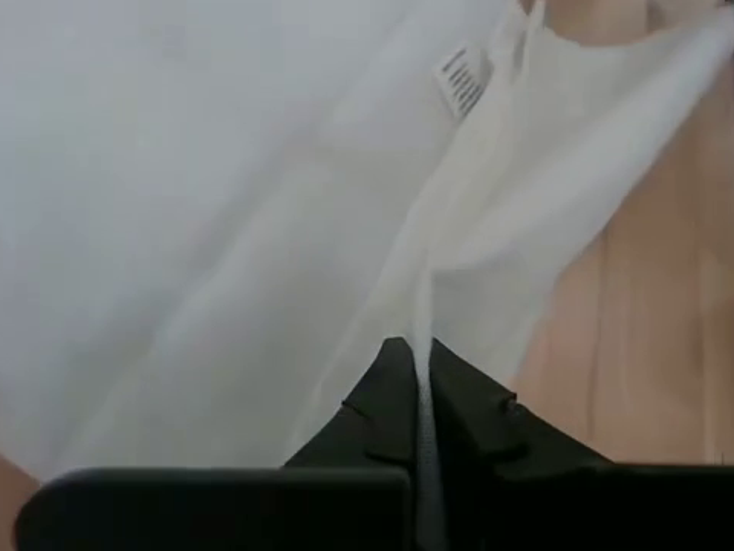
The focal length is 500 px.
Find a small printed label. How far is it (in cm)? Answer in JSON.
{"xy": [465, 68], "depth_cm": 18.4}
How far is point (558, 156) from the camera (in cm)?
18.0
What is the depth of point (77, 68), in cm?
11.8
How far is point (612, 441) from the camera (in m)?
0.184
